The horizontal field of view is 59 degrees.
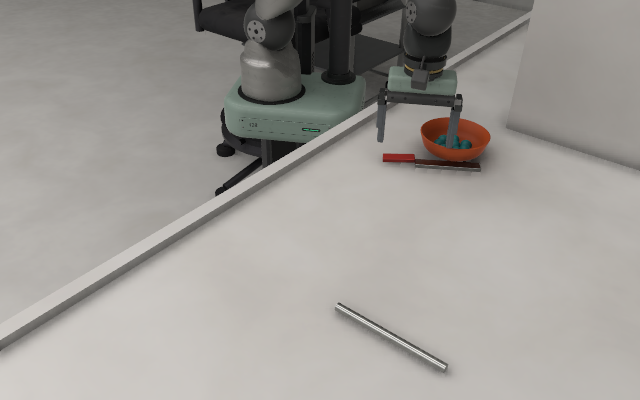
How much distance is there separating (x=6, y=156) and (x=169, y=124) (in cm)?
78.0

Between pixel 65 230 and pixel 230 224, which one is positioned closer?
pixel 230 224

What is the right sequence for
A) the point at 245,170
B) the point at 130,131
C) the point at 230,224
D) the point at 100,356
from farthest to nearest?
the point at 130,131 > the point at 245,170 > the point at 230,224 > the point at 100,356

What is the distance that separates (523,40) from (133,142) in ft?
6.356

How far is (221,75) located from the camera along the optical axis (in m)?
3.555

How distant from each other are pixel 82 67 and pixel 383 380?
11.533ft

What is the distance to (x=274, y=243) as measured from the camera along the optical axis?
0.868 metres

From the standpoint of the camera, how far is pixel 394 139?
1.144m

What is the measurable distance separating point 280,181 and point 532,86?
1.747 ft

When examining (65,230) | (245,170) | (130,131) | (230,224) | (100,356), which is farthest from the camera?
(130,131)

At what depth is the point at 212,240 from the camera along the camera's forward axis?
0.871 metres

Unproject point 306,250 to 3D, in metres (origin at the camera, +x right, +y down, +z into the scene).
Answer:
(-0.020, 0.076, 0.855)

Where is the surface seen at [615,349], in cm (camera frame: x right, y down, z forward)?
(36.7, 18.6, 70.8)

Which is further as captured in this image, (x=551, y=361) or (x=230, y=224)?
(x=230, y=224)

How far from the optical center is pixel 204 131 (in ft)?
9.672

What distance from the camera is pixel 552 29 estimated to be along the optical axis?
1047 millimetres

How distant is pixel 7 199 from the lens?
2.419m

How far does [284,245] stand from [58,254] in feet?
5.169

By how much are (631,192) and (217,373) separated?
775 millimetres

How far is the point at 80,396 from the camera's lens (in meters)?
0.640

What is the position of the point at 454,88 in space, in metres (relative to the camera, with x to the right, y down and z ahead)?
(0.218, -0.181, 0.927)

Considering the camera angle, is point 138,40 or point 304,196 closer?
point 304,196

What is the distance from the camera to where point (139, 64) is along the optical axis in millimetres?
3680
